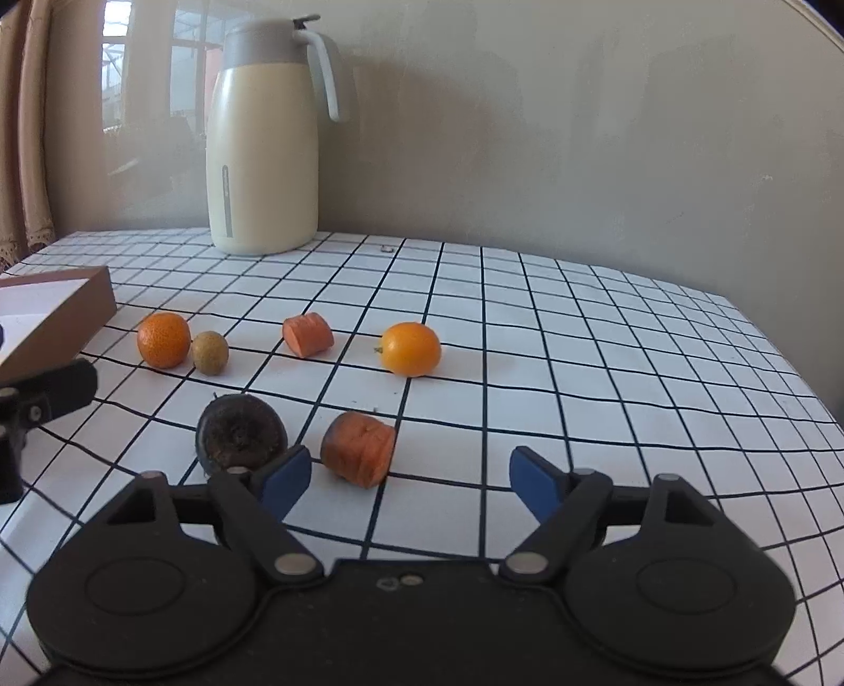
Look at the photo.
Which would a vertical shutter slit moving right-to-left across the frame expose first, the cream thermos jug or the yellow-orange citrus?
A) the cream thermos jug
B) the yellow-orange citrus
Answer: B
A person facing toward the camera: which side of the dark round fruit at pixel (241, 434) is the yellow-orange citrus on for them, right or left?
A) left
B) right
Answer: A
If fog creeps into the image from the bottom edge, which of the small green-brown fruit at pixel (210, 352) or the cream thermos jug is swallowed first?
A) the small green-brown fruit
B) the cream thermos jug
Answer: A
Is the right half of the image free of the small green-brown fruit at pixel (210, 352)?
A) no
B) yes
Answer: B
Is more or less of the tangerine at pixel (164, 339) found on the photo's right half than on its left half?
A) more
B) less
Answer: B
